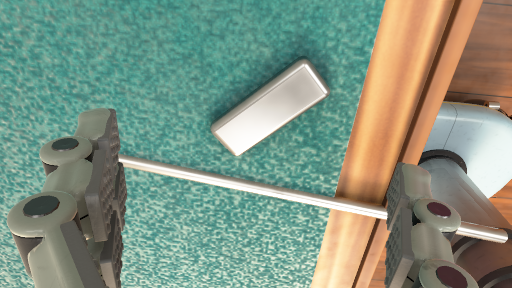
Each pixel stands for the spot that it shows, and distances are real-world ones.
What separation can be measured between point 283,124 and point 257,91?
4.5cm

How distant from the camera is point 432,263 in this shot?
0.093 meters

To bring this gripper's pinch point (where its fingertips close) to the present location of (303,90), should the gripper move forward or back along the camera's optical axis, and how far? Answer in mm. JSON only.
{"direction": "forward", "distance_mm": 183}

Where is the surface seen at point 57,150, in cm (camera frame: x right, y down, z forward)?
(-6.2, 0.2, 10.3)

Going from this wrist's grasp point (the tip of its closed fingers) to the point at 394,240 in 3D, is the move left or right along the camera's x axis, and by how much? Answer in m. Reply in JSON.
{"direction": "right", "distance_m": 0.045}

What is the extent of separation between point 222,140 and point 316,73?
0.122 m

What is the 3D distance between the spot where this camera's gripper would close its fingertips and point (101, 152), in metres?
0.064

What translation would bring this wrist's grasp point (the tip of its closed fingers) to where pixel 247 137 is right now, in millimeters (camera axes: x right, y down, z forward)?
(-10, -17, 212)

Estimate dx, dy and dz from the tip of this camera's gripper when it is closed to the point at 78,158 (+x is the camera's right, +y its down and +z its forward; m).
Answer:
(-0.056, -0.006, -0.043)

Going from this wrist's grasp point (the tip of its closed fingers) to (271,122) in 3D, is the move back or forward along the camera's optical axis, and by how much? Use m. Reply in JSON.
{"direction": "forward", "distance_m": 0.202}

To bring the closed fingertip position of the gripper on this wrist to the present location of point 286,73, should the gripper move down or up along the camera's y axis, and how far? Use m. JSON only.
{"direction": "up", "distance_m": 0.079}

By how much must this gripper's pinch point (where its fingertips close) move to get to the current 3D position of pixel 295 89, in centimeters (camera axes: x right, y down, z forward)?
(3.9, -6.4, 18.2)

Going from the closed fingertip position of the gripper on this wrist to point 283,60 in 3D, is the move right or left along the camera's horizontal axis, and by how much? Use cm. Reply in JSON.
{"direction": "right", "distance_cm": 2.7}

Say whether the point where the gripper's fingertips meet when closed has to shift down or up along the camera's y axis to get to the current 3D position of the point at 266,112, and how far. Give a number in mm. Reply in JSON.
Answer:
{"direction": "up", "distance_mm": 43}

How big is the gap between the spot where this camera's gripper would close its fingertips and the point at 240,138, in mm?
214

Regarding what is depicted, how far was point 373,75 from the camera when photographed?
0.343 metres

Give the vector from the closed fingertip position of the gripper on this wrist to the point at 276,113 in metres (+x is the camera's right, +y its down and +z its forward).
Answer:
(0.021, -0.042, 0.196)

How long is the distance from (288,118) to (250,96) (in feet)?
0.150

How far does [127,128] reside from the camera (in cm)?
37.3

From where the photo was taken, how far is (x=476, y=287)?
0.287 feet
